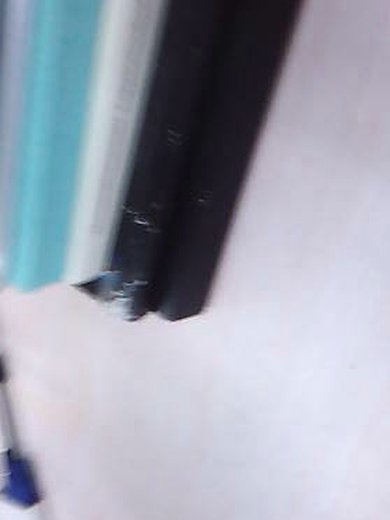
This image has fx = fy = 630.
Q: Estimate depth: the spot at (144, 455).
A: 42.5cm
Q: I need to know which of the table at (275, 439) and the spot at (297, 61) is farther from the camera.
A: the table at (275, 439)
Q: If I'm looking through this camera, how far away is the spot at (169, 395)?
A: 39.5cm
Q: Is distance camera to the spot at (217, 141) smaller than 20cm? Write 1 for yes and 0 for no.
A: 0
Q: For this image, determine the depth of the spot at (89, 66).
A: 25.8cm
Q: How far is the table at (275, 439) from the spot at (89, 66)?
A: 21.5cm
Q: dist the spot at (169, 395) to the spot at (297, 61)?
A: 21.4cm
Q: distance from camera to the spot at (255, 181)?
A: 31.3cm
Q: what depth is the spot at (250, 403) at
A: 35.2cm
